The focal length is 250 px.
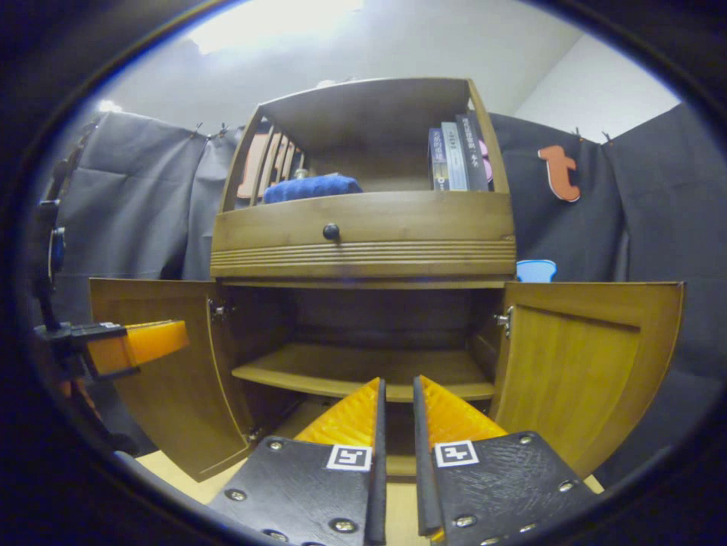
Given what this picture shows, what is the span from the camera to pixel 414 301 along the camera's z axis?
61.5cm

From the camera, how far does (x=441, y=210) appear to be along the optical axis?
1.083ft

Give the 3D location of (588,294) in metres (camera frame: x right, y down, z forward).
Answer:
(0.183, 0.019, 0.135)

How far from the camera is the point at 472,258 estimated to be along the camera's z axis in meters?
0.313

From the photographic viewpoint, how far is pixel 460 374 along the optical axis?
418mm

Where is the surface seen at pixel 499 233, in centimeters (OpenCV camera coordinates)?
(19.6, -6.6, 30.9)

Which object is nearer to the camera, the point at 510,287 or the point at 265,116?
the point at 510,287

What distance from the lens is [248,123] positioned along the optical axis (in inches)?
19.86

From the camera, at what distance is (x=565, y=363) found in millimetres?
158

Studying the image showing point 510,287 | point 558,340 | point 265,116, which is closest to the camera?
point 558,340

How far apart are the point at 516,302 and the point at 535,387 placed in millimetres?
133

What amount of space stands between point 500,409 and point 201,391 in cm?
51.9

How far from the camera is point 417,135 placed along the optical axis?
67.7 centimetres

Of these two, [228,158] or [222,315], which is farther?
[228,158]

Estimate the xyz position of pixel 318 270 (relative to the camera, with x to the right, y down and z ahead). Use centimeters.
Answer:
(-6.7, -0.5, 35.6)

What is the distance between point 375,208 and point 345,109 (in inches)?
19.96

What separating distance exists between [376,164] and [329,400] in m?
0.918

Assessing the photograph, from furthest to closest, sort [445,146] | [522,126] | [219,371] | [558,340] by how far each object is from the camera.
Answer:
[522,126], [445,146], [219,371], [558,340]

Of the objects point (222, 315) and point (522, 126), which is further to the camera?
point (522, 126)

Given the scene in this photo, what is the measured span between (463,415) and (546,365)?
19.4 centimetres

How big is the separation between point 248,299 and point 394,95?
0.706 meters

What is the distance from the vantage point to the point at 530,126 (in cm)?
68.7

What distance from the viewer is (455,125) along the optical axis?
1.581 ft
